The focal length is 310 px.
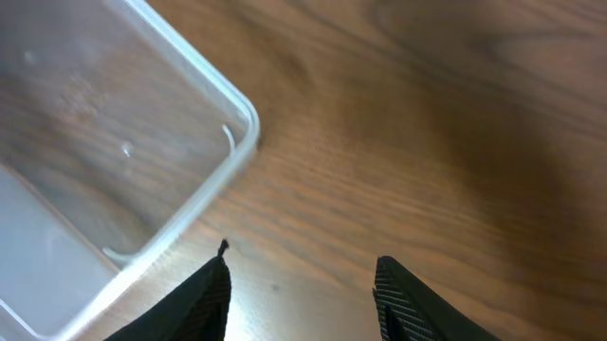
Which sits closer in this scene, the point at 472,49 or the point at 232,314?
the point at 232,314

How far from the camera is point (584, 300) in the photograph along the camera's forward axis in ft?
0.86

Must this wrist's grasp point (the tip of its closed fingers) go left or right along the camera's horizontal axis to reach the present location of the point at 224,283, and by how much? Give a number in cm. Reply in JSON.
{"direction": "left", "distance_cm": 2.2}

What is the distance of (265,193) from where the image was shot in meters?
0.27

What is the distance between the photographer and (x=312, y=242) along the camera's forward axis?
263mm

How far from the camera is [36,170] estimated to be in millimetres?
262

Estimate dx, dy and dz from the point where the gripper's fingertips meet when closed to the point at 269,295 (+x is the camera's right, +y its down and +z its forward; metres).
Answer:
(-0.026, 0.071, 0.164)

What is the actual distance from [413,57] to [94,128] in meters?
0.29

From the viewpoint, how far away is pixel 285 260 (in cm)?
26.1

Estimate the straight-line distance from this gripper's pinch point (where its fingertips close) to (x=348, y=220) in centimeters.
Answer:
17.5

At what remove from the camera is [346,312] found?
25.9cm

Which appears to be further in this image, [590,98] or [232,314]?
[590,98]

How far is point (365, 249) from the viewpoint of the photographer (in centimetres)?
26.3

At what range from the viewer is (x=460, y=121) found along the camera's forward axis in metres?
0.27

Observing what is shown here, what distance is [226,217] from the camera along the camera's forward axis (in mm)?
263

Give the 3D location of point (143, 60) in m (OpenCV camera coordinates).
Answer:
(-0.139, -0.097, 0.272)

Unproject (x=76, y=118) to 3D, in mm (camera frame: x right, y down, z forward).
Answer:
(-196, -44, 266)

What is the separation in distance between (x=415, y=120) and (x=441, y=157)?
0.04 m

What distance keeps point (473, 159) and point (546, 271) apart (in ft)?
0.38

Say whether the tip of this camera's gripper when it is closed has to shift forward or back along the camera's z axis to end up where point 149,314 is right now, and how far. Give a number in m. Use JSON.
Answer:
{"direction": "back", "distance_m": 0.034}

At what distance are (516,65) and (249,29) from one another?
245mm

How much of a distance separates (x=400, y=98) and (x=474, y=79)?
0.07m

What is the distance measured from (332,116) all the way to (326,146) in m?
0.03

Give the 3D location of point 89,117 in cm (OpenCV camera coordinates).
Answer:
(-18.4, -4.5, 26.6)
